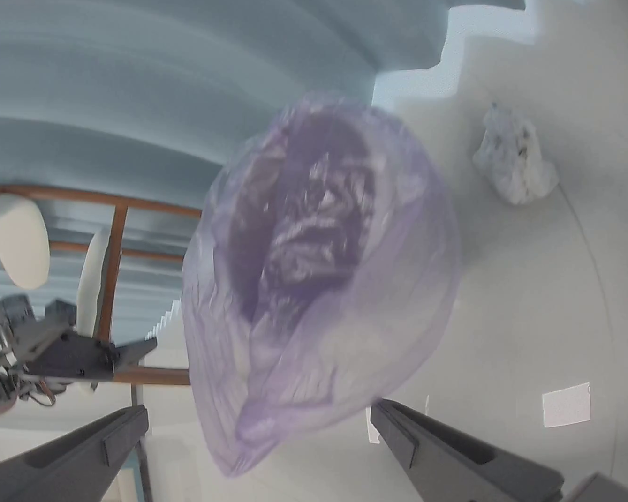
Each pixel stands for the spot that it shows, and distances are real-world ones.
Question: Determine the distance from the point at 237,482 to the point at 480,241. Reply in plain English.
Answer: The Euclidean distance from the point at 237,482 to the point at 480,241 measures 91.9 centimetres.

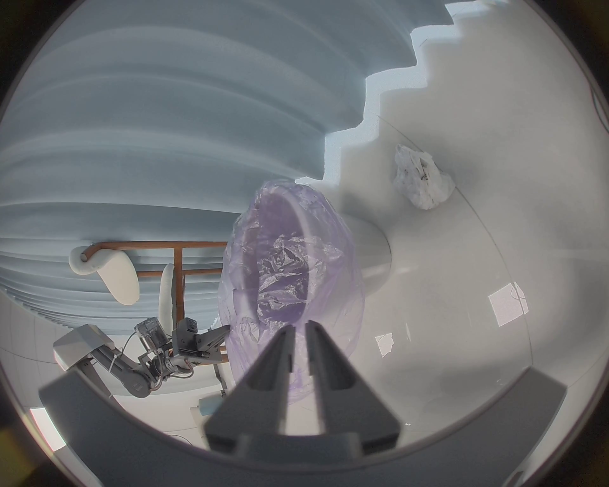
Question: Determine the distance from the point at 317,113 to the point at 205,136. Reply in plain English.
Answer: The Euclidean distance from the point at 317,113 to the point at 205,136 measures 25.7 centimetres.

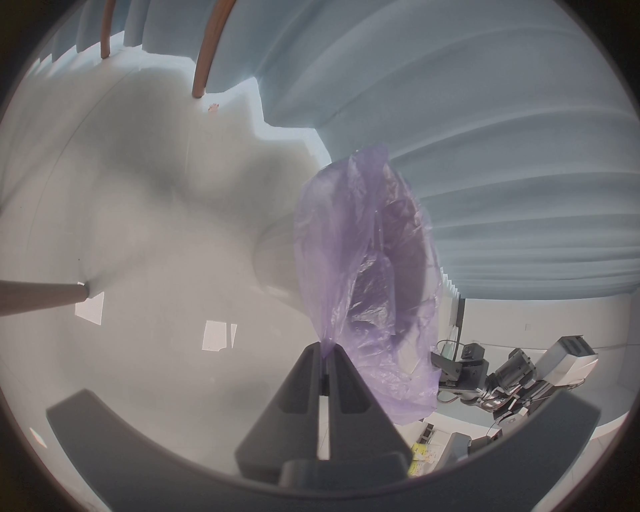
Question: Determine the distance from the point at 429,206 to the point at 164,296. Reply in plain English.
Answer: The Euclidean distance from the point at 429,206 to the point at 164,296 measures 73.0 centimetres.

